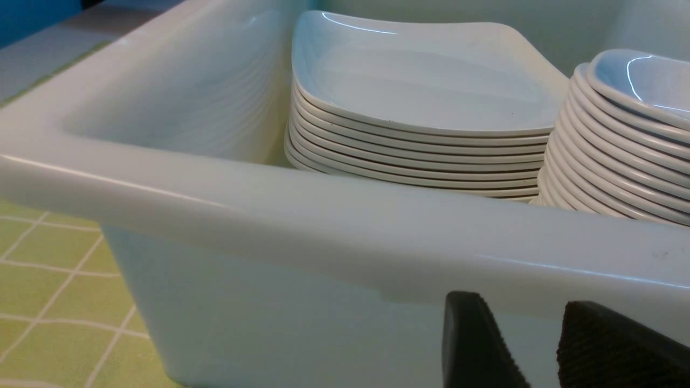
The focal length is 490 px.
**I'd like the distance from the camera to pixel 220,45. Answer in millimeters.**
291

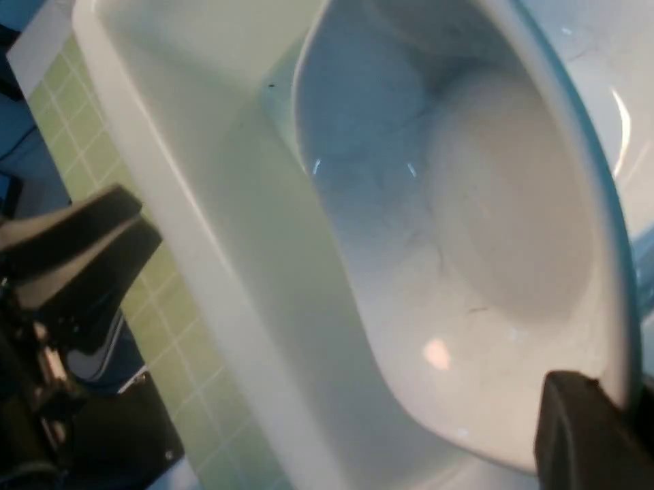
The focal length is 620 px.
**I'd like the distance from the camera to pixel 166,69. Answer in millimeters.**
430

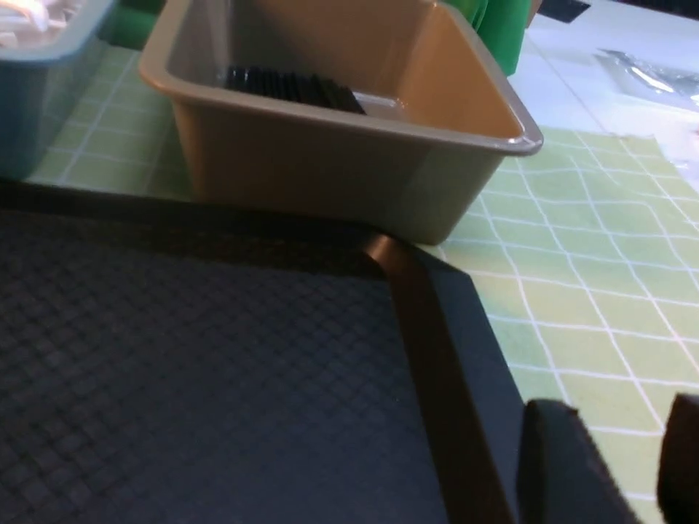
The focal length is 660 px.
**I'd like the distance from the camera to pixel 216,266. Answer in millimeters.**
358

